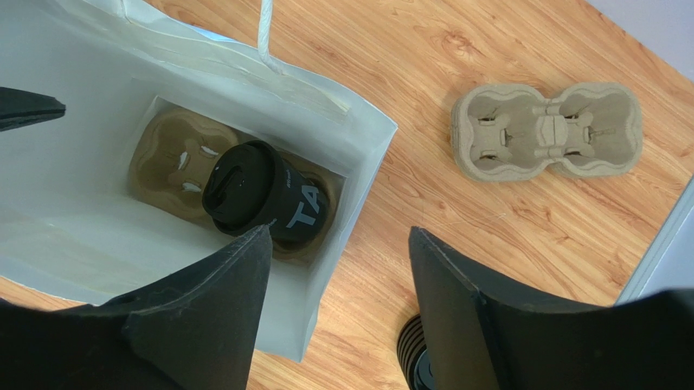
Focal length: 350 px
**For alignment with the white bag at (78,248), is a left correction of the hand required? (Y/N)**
Y

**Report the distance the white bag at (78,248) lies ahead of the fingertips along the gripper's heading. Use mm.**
About 14 millimetres

